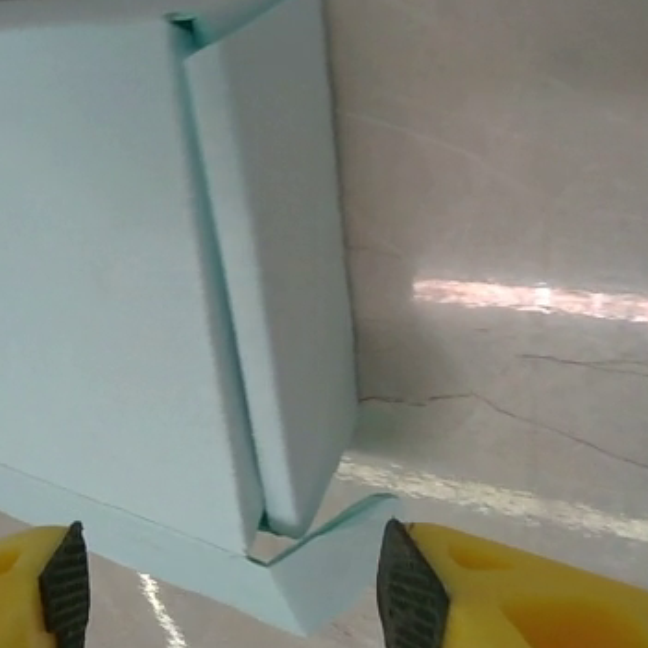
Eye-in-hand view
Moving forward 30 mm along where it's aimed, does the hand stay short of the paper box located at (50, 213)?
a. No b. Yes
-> b
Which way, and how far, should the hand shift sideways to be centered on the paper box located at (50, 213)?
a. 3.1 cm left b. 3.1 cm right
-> a
